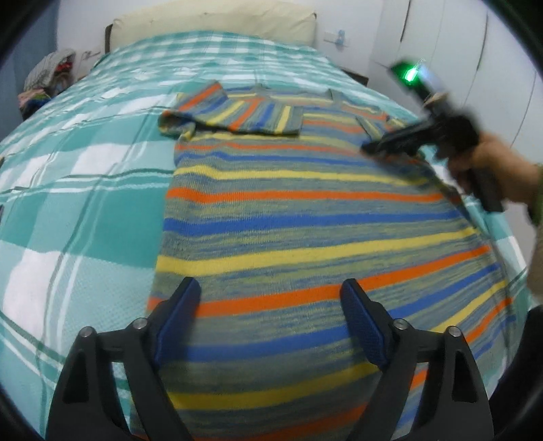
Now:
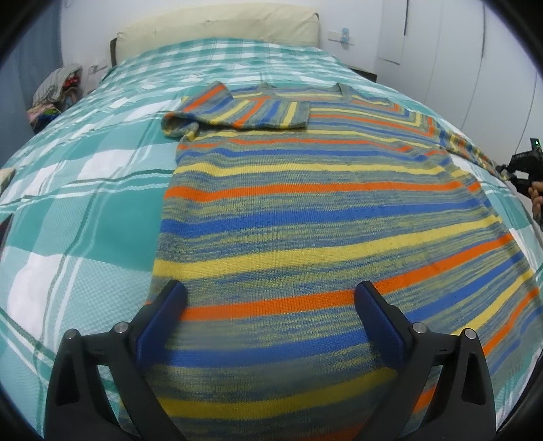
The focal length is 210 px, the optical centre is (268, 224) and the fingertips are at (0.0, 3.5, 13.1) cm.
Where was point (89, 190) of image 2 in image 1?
[86, 187]
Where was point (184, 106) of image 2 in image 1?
[180, 104]
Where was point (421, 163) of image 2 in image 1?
[407, 174]
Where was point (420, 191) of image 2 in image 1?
[405, 201]
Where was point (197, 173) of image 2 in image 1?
[197, 175]
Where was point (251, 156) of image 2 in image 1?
[248, 161]
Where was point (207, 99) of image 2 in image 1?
[203, 98]
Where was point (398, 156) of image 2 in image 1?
[385, 167]
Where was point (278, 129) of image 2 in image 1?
[272, 135]
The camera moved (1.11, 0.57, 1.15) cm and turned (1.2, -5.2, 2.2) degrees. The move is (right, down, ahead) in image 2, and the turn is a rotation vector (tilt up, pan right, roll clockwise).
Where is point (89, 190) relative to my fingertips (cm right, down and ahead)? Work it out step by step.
In image 1: (86, 187)
Lens distortion: noticeable, but triangulation still works here
Without the rotation = (86, 187) rotated by (-1.2, 5.2, -2.2) degrees = (116, 200)
Disparity in x = 116 − 89 = 27 px
Pixels from centre = 116 − 268 = -152 px
Depth = (focal length × move right − pixels from centre × move ahead) ÷ disparity = (210 × 1.11 − (-152) × 1.15) ÷ 27 = (233.1 − (-174.8)) ÷ 27 = 407.9 ÷ 27 = 15.1 cm
Right of the camera ≈ -18.0 cm
Down from the camera ≈ -3.4 cm
Offset = (right, down, depth) − fingertips = (-18.0, -3.4, 15.1) − (0.0, 3.5, 13.1) = (-18.0, -6.9, 2.0) cm
Between the fingers? no
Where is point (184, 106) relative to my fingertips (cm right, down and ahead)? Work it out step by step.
In image 1: (180, 104)
Lens distortion: too large to triangulate
Depth ≈ 23.7 cm
Right of the camera ≈ -11.5 cm
Down from the camera ≈ -16.1 cm
Offset = (right, down, depth) − fingertips = (-11.5, -16.1, 23.7) − (0.0, 3.5, 13.1) = (-11.5, -19.6, 10.6) cm
Between the fingers? no
